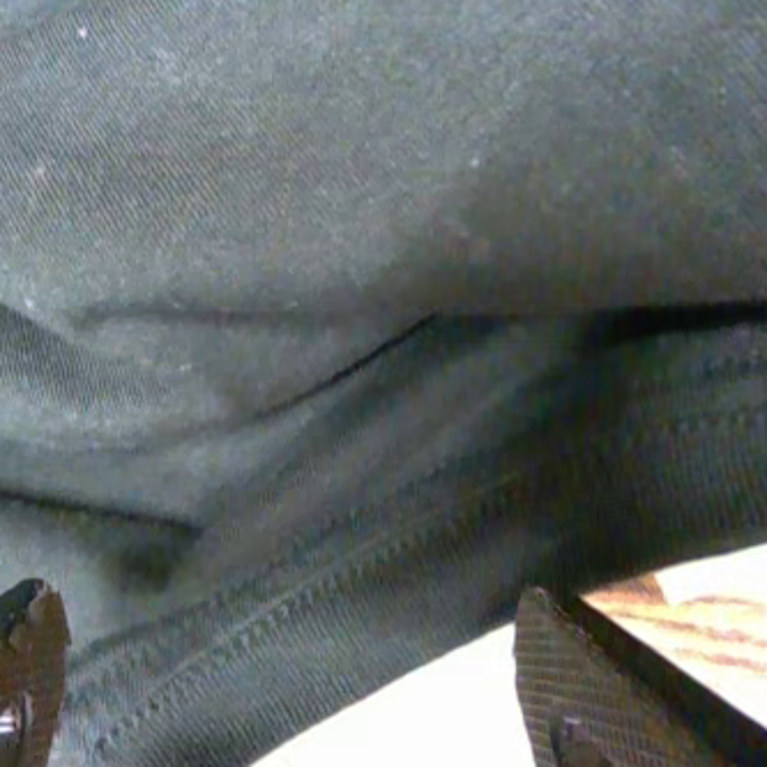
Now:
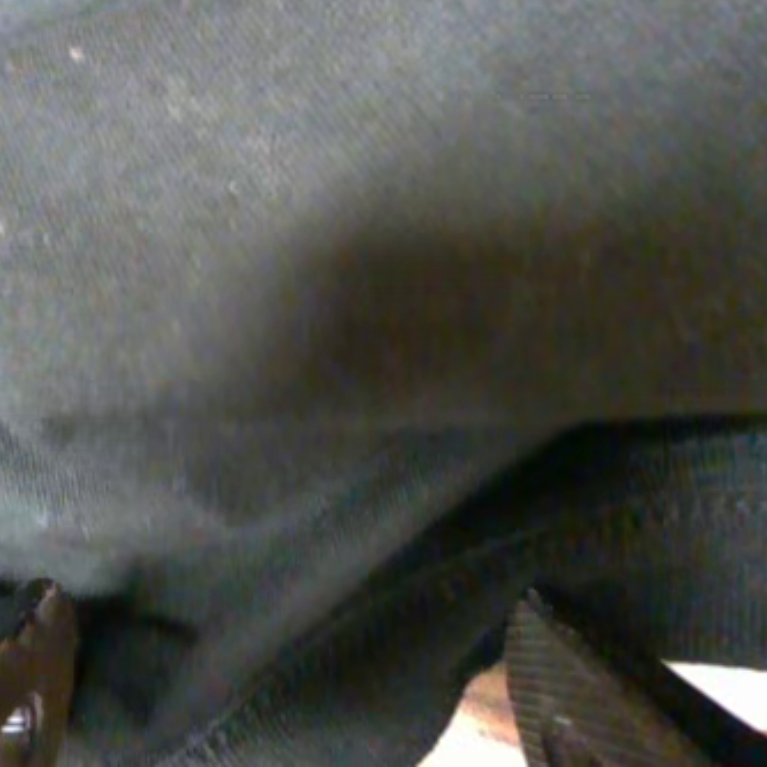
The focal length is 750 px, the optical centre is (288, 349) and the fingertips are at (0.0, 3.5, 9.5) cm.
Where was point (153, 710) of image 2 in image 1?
[169, 579]
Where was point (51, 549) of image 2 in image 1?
[81, 452]
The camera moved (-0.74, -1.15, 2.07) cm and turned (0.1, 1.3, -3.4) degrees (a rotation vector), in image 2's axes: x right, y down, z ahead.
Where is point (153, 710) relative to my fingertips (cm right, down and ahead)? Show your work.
Match in image 1: (169, 579)
Lens distortion: small
Without the rotation = (169, 579) rotated by (-0.1, -1.3, 3.4) degrees = (138, 573)
Parallax in y = 573 − 710 = -137 px
Pixels from centre = 573 − 349 = 224 px
Depth = (focal length × move down − pixels from centre × move ahead) ÷ parallax = (750 × (-1.15) − 224 × 2.07) ÷ (-137) = (-862.5 − 463.68) ÷ (-137) = -1326.18 ÷ (-137) = 9.7 cm
Right of the camera = (x − centre x) × depth ÷ focal length = (153 − 288) × 9.7 ÷ 750 = -1.7 cm
Down from the camera = (y − centre y) × depth ÷ focal length = (710 − 349) × 9.7 ÷ 750 = 4.7 cm
Offset = (right, down, depth) − fingertips = (-1.7, 4.7, 9.7) − (0.0, 3.5, 9.5) = (-1.7, 1.2, 0.2) cm
Between the fingers? maybe
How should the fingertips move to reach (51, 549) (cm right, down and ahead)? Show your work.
Match in image 1: (81, 452)
Lens distortion: small
Without the rotation = (81, 452) rotated by (-0.1, -1.3, 3.4) degrees = (57, 441)
Parallax in y = 441 − 549 = -108 px
Pixels from centre = 441 − 349 = 92 px
Depth = (focal length × move down − pixels from centre × move ahead) ÷ parallax = (750 × (-1.15) − 92 × 2.07) ÷ (-108) = (-862.5 − 190.44) ÷ (-108) = -1052.94 ÷ (-108) = 9.7 cm
Right of the camera = (x − centre x) × depth ÷ focal length = (51 − 288) × 9.7 ÷ 750 = -3.1 cm
Down from the camera = (y − centre y) × depth ÷ focal length = (549 − 349) × 9.7 ÷ 750 = 2.6 cm
Offset = (right, down, depth) − fingertips = (-3.1, 2.6, 9.7) − (0.0, 3.5, 9.5) = (-3.1, -0.9, 0.2) cm
Between the fingers? maybe
